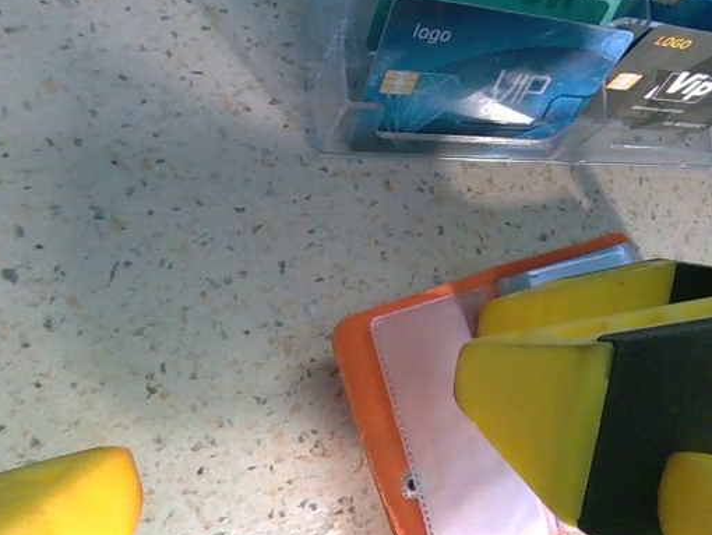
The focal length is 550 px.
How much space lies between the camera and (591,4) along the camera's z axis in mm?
170

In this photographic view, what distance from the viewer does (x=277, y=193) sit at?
17.7 cm

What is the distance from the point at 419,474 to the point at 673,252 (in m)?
0.16

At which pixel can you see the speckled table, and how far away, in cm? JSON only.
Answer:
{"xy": [151, 226], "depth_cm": 16.3}

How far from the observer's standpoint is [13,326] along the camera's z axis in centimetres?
14.8

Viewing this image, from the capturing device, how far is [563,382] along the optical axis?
0.318 feet

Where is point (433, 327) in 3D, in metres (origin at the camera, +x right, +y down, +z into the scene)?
(0.024, 0.019, 0.169)

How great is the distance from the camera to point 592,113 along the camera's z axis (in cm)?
19.2

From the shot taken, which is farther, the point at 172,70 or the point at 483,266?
the point at 483,266

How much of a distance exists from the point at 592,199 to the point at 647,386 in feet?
0.49

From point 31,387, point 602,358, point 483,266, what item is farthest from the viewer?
point 483,266

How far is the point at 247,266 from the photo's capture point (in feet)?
0.56

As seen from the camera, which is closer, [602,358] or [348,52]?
[602,358]

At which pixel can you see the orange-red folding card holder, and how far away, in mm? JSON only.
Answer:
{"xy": [425, 421], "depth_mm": 159}

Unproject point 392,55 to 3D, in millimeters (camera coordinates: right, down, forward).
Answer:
(11, -61, 157)

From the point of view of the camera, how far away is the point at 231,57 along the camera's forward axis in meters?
0.18

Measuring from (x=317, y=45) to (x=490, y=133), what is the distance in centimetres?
6.7

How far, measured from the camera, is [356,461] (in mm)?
176

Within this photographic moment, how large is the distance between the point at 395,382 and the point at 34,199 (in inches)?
4.42
